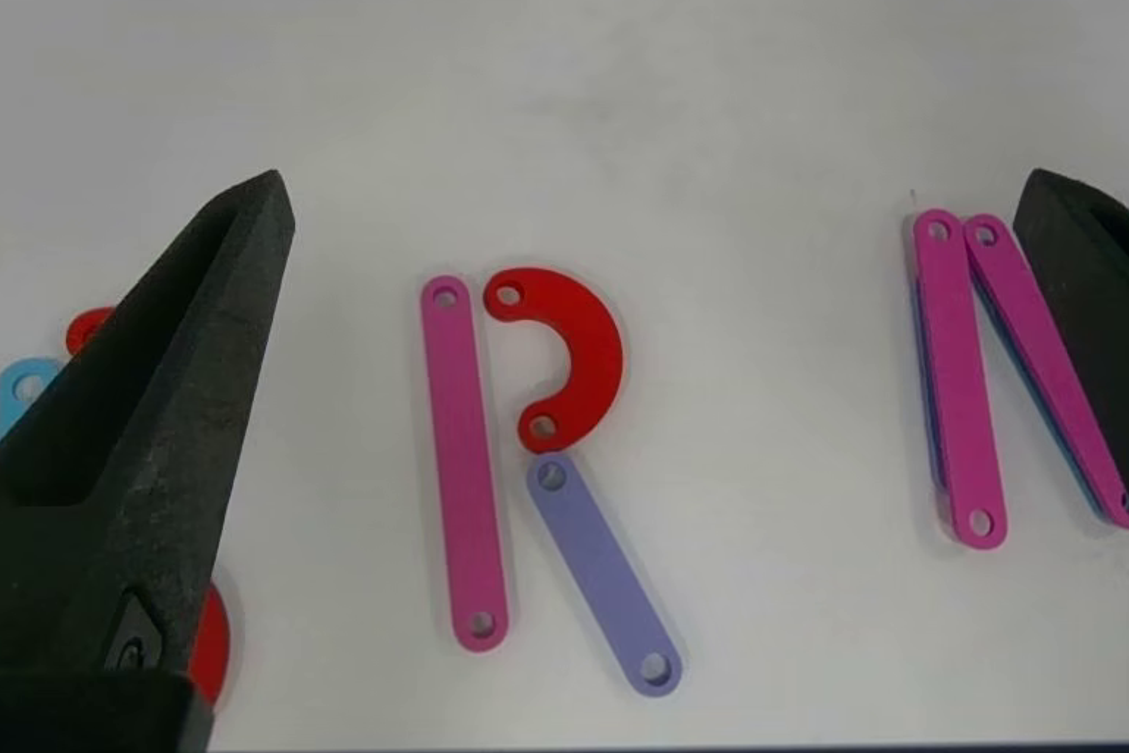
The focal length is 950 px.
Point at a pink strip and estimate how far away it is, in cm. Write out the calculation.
Location: (464, 461)
Edges: (445, 274), (484, 652)
Apparent span = sqrt((484 - 445)**2 + (652 - 274)**2) = 380 px
Physical span ~ 13.0 cm
Depth = focal length * physical span / apparent span = 950 * 13.0 / 380 = 32.5 cm
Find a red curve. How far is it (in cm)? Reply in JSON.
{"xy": [601, 354], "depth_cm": 34.6}
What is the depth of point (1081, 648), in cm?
33.3
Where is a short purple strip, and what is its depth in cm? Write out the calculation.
Location: (601, 573)
Edges: (539, 456), (668, 693)
Apparent span = sqrt((668 - 539)**2 + (693 - 456)**2) = 270 px
Physical span ~ 8.8 cm
Depth = focal length * physical span / apparent span = 950 * 8.8 / 270 = 31.0 cm
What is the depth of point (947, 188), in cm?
40.0
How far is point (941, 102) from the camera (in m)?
0.42
